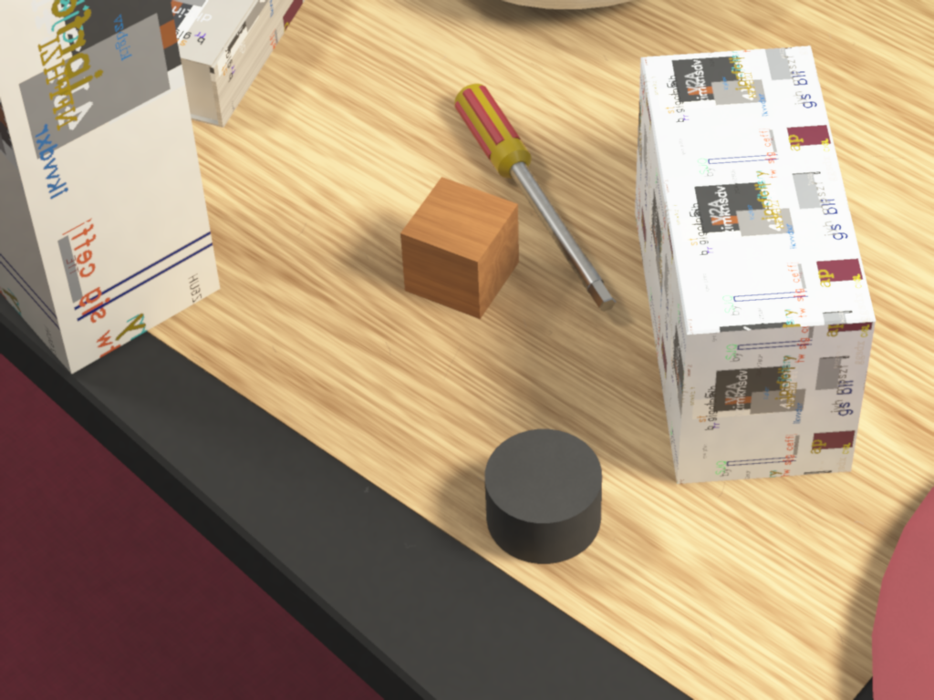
Looking at this photo, what's the depth of the screwdriver @ (x=516, y=168), in mm?
Answer: 875
hey which is further back, the cap @ (x=544, y=496) or the spot at (x=306, y=111)
Answer: spot at (x=306, y=111)
From the camera's point of view, how much farther is the spot at (x=93, y=512) than the spot at (x=586, y=181), in mm?
Answer: 1064
Answer this for the image: the box @ (x=750, y=266) closer to the camera than the spot at (x=494, y=165)? True or false?
Answer: true
Tell me the distance from the viewpoint to the block @ (x=460, y=247). Answer in mm.
Answer: 821
Determine whether the spot at (x=2, y=365) or the spot at (x=624, y=606) is closer to the camera.
Answer: spot at (x=624, y=606)
From this vantage point, how far off is the spot at (x=417, y=534), in mm?
Answer: 781
